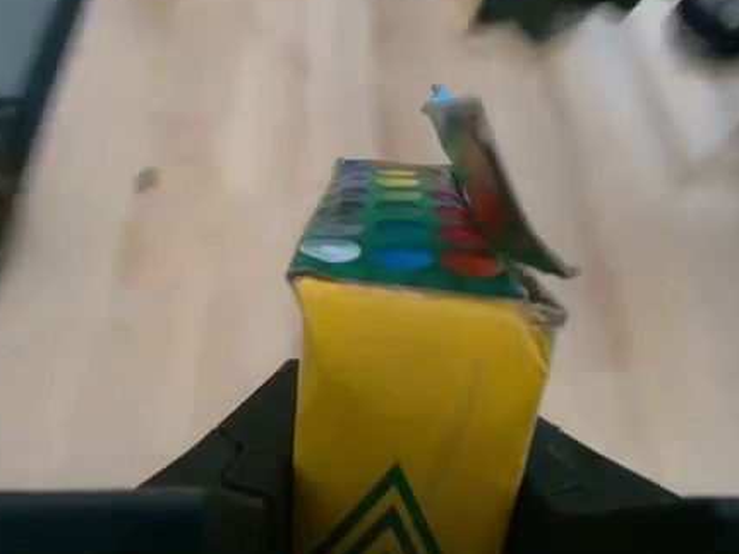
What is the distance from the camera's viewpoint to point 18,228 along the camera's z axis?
274 mm

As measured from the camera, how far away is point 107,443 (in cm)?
23.5

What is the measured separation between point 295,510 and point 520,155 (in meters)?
0.350

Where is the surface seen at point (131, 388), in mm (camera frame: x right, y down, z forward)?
(-111, 52, 249)

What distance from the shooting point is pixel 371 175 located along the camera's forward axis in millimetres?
99

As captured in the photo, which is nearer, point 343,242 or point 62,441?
point 343,242

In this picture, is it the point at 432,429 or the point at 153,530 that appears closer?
the point at 153,530

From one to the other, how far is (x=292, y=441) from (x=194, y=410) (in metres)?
0.199

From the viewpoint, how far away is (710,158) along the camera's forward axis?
0.424 m

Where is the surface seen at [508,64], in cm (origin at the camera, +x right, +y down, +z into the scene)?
(10.3, -15.9, 42.6)

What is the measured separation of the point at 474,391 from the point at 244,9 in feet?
1.316

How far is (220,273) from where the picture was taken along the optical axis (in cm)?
28.8

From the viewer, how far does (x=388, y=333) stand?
0.204ft

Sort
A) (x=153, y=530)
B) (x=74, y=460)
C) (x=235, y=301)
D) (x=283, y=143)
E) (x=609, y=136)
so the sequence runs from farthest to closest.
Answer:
1. (x=609, y=136)
2. (x=283, y=143)
3. (x=235, y=301)
4. (x=74, y=460)
5. (x=153, y=530)

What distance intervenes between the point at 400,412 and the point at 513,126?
364 mm

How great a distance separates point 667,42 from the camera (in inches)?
19.17

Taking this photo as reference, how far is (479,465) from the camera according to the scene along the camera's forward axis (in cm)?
6.5

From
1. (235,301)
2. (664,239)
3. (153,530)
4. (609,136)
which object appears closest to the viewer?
(153,530)

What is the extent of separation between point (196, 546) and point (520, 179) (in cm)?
36.2

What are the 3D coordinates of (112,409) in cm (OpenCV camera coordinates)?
(-11.7, 6.0, 24.3)

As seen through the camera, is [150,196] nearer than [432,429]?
No

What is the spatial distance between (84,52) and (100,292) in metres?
0.174

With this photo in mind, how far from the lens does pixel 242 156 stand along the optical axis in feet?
1.078
